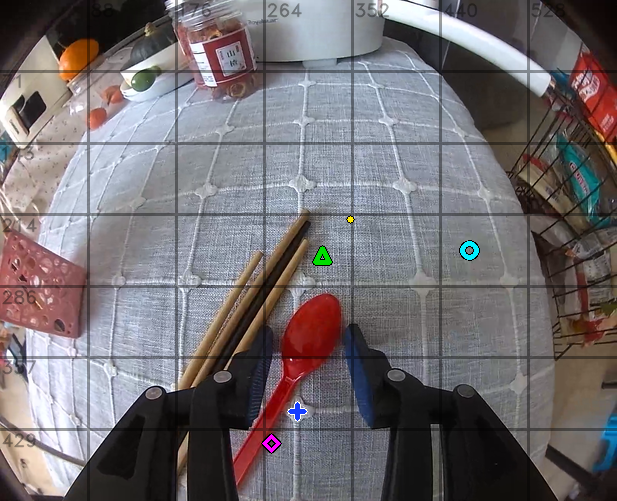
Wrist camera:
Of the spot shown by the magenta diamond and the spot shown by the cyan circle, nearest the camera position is the spot shown by the magenta diamond.
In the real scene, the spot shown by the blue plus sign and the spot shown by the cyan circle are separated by 0.144 metres, point to point.
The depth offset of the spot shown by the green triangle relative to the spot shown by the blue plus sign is 0.027 metres.
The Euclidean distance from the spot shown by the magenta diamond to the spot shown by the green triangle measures 0.113 metres.
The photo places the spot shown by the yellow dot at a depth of 0.143 metres.
